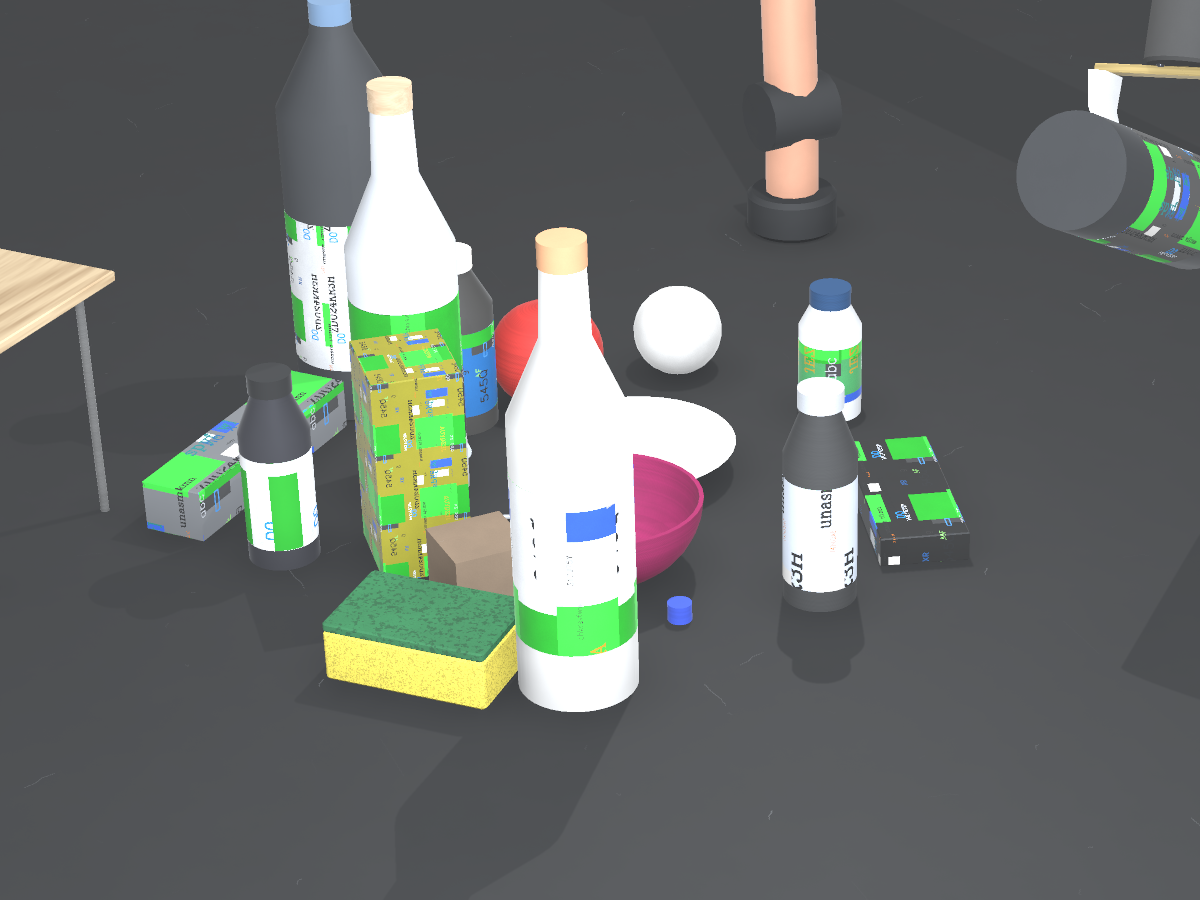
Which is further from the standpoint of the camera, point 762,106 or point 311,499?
point 762,106

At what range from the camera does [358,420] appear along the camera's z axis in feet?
6.35

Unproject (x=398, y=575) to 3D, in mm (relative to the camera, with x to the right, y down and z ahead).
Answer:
(-129, 81, 1859)

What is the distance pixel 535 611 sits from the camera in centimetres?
176.1

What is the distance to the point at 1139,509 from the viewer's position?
1990 millimetres

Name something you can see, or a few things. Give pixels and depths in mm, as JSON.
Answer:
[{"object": "cap", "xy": [679, 610], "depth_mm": 1867}, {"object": "box", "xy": [408, 444], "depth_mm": 1890}]

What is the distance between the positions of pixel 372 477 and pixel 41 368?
44.3 centimetres

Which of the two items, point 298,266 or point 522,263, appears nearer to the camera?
point 298,266

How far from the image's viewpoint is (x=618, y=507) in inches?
68.22

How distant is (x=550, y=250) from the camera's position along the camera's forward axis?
166.8 centimetres

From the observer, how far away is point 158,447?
2118 millimetres

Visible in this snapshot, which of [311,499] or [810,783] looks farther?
[311,499]

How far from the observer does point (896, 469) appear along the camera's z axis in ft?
6.59

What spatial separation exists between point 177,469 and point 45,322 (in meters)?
0.16

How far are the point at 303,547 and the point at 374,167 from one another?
0.26m

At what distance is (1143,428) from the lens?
2.10 meters

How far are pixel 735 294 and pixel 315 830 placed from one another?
781mm

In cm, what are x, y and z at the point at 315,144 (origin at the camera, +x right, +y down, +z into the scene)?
(-20.1, -21.6, 205.0)
